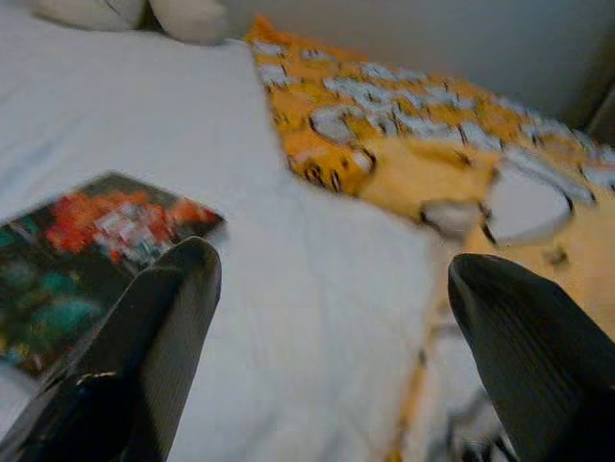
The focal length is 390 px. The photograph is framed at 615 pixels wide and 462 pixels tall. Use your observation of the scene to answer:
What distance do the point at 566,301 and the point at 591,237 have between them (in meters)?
0.363

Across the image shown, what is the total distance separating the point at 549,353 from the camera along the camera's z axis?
0.064 meters

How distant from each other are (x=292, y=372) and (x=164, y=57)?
2.679 feet

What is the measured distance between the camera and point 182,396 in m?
0.076

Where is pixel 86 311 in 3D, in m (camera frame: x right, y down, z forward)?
(-0.151, 0.056, 0.264)

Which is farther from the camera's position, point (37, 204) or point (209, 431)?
point (37, 204)

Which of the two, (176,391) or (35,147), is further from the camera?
(35,147)

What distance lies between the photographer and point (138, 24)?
3.391ft

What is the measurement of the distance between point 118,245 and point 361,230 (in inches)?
9.27

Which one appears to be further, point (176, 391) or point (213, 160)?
point (213, 160)

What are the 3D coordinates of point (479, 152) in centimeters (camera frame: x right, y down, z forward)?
(23.1, -10.3, 52.9)

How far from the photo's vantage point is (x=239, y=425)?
0.241 metres

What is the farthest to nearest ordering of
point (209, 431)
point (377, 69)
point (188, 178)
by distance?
point (377, 69) > point (188, 178) > point (209, 431)

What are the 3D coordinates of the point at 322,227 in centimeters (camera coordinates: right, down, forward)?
(1.4, -0.1, 41.3)

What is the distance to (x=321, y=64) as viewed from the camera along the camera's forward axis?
1.049m

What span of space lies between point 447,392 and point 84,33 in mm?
1048

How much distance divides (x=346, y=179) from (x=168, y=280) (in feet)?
1.375

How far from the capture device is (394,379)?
281mm

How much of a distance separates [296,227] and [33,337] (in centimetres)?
23.8

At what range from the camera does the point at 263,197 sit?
44.4cm

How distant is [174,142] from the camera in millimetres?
520

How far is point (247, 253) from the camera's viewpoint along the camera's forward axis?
359 millimetres

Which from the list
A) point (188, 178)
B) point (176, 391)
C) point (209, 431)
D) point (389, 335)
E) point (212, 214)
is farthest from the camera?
point (188, 178)
